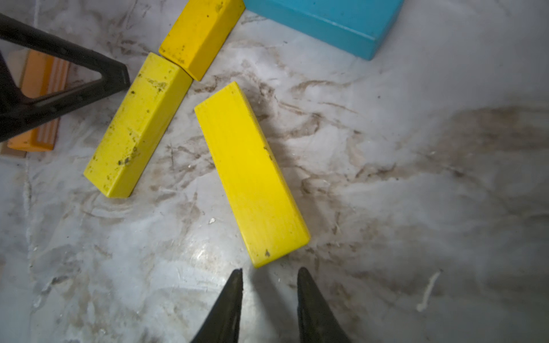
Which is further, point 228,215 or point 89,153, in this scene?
point 89,153

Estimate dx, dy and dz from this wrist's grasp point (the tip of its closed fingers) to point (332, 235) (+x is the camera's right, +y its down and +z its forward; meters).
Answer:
(0.030, -0.020, 0.002)

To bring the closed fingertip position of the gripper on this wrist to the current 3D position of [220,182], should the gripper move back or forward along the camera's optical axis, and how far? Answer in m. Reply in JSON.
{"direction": "forward", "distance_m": 0.022}

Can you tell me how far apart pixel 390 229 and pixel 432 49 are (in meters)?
0.088

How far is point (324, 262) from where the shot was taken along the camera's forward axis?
0.315 feet

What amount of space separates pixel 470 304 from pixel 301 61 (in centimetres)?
13.5

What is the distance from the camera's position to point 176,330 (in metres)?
0.110

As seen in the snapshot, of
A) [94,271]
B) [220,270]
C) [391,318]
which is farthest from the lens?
[94,271]

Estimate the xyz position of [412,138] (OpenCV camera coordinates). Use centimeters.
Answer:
(7.0, -1.5, 9.4)

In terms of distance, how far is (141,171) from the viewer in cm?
13.1

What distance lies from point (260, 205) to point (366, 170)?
56mm

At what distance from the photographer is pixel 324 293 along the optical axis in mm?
94

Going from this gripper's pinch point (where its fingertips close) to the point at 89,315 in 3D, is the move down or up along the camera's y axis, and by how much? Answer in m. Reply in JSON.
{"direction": "down", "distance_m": 0.039}

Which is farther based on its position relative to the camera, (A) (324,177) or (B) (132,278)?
(B) (132,278)

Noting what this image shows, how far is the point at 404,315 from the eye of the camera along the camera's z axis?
85 millimetres

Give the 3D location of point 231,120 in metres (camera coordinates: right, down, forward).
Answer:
(-0.021, -0.025, 0.104)

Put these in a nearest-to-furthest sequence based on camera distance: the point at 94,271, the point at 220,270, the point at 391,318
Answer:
the point at 391,318
the point at 220,270
the point at 94,271

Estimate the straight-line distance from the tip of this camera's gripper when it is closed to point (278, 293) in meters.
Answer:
0.010

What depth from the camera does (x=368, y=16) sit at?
0.094 meters

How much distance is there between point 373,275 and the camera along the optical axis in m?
0.090

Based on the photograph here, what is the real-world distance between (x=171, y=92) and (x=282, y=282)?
124mm

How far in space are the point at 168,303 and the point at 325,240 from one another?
0.323 feet

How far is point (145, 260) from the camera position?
0.401 feet

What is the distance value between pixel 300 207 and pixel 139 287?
112mm

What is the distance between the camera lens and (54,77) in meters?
0.162

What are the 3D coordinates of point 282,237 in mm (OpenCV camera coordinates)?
(5, 29, 89)
